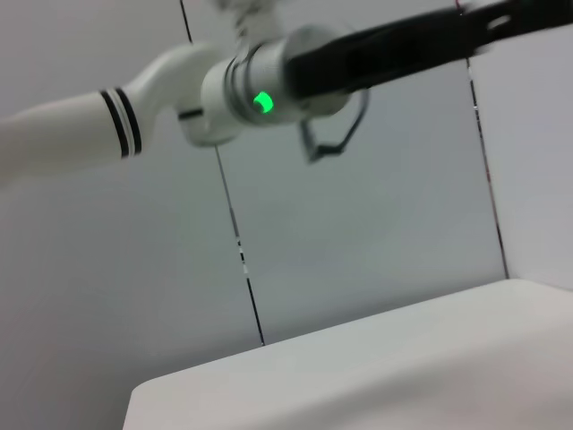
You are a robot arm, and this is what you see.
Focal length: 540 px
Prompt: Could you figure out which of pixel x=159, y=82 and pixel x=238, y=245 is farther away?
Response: pixel x=238, y=245

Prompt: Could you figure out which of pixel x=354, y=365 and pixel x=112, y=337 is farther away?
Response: pixel x=112, y=337

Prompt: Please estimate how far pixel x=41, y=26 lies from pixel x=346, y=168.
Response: 452 mm

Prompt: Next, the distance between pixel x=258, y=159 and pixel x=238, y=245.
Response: 129 mm

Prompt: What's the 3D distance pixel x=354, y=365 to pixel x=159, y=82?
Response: 391 mm

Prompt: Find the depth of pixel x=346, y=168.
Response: 806 mm

